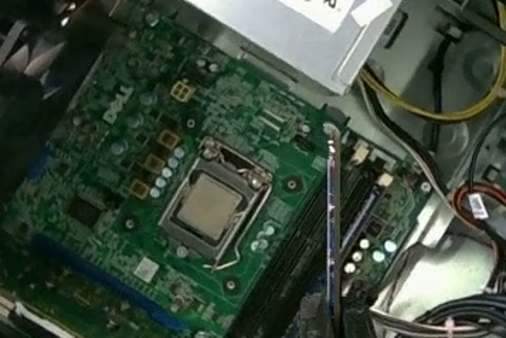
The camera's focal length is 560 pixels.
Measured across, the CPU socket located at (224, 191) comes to 4.8 cm.
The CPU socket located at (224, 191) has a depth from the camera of 35.3 cm.
